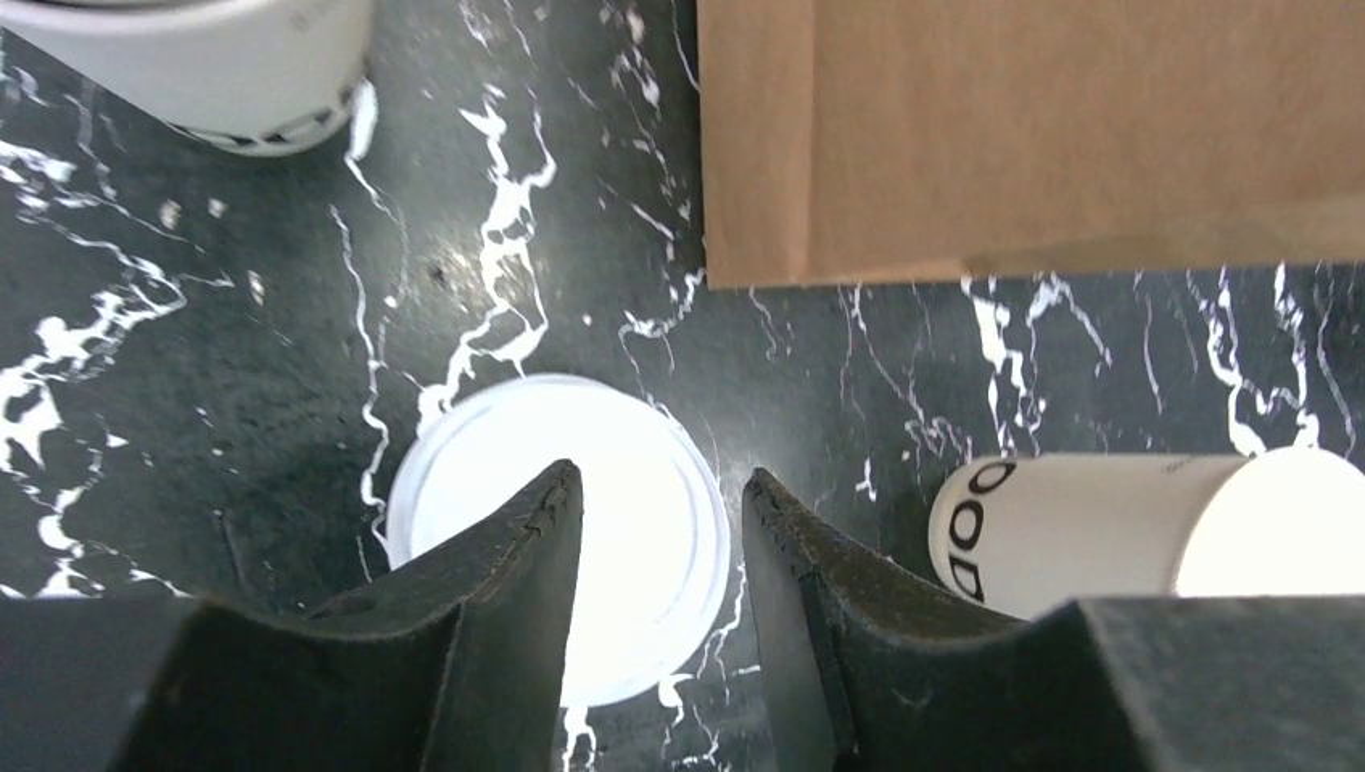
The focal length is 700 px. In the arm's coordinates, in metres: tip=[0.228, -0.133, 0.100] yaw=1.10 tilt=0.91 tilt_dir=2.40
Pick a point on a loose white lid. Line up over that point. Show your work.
Loose white lid: pixel (467, 483)
Going straight down, the gripper lands at: (596, 451)
Gap right in the image: about -0.037 m
Gap up in the image: about -0.010 m
Image right, in the arm's axes = (cos(yaw), sin(yaw)) = (cos(1.10), sin(1.10)) = (0.454, 0.891)
Image up, in the arm's axes = (-sin(yaw), cos(yaw)) = (-0.891, 0.454)
Move = gap right * image right + gap up * image up = -0.037 * (0.454, 0.891) + (-0.010) * (-0.891, 0.454) = (-0.008, -0.038) m
Goal = tip + move = (0.228, -0.133) + (-0.008, -0.038) = (0.220, -0.171) m
Length of the move = sqrt((-0.008)^2 + (-0.038)^2) = 0.039 m
Lined up before the move (within 0.02 m)? 0.039 >= 0.02, so no
